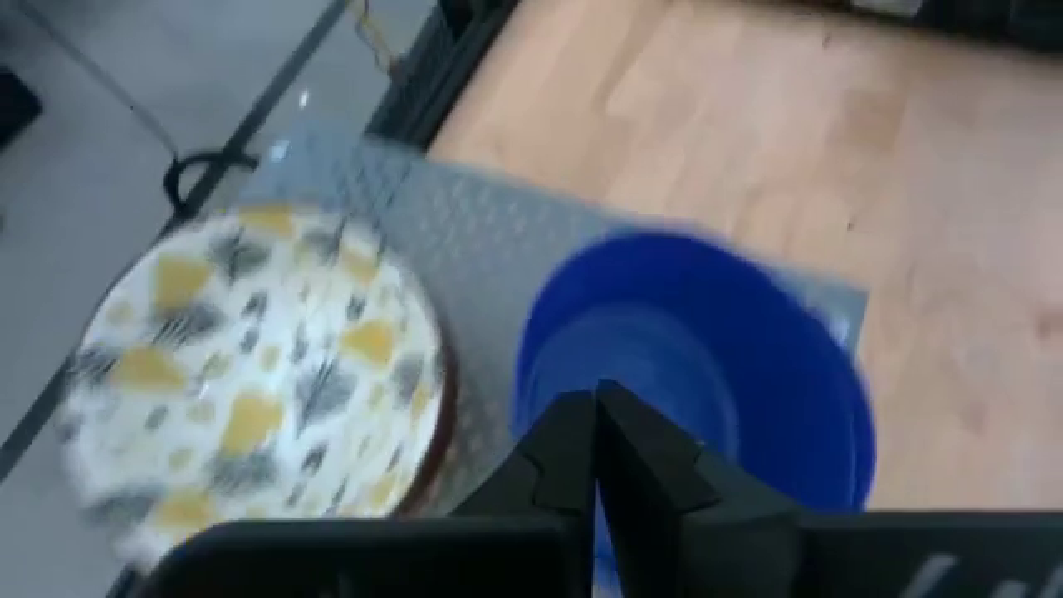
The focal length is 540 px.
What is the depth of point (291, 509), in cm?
18.7
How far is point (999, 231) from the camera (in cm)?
37.3
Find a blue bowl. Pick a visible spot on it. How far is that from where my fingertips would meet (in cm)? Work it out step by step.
Where the fingertips would meet: pixel (585, 399), depth ≈ 11.0 cm
Blue bowl: pixel (661, 316), depth ≈ 21.6 cm
Forward = object depth - fingertip depth = 21.6 - 11.0 = 10.6 cm
Right of the fingertips ≈ 4.0 cm
Down from the fingertips ≈ -1.5 cm
Total distance = √(forward² + right² + down²) = √(10.6² + 4.0² + (-1.5)²) = 11.4 cm
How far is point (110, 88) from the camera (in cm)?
168.3
